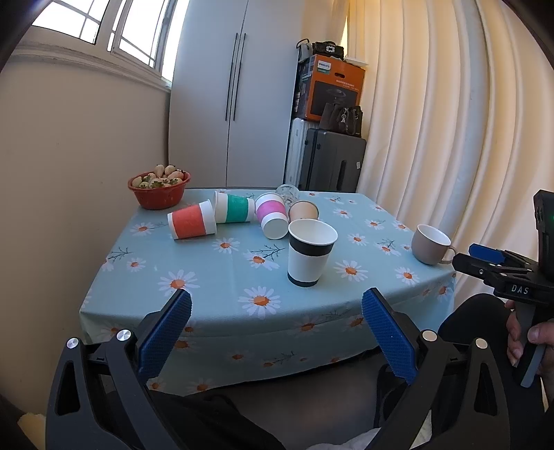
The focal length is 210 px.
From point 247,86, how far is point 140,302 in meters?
1.701

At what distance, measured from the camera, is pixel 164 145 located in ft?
4.834

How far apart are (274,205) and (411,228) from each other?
1012mm

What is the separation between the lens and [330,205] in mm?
669

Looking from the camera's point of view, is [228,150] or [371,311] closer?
[371,311]

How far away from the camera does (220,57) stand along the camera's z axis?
1.215m

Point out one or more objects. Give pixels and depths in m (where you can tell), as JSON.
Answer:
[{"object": "beige mug", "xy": [431, 243], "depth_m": 0.389}, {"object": "red cup", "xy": [191, 224], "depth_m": 0.387}, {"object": "blue daisy cloth", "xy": [215, 277], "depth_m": 0.330}, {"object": "pink cup", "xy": [272, 215], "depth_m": 0.429}, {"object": "clear glass", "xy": [287, 192]}, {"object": "brown paper cup", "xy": [304, 210], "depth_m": 0.453}]

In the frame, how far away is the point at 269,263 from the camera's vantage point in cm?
38.0

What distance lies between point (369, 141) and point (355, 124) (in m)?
0.157

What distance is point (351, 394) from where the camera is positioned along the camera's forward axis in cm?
49.7

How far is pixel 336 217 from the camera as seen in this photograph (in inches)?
23.21

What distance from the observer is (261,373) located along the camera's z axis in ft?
1.213

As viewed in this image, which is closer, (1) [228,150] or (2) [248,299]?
(2) [248,299]

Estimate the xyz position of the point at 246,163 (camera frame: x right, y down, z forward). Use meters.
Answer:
(-0.270, -0.575, 1.739)

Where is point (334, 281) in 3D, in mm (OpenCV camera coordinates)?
(97, 87, 354)

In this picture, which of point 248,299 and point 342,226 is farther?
point 342,226

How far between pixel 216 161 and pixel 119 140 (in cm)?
98.4

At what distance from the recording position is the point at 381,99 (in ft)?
3.665
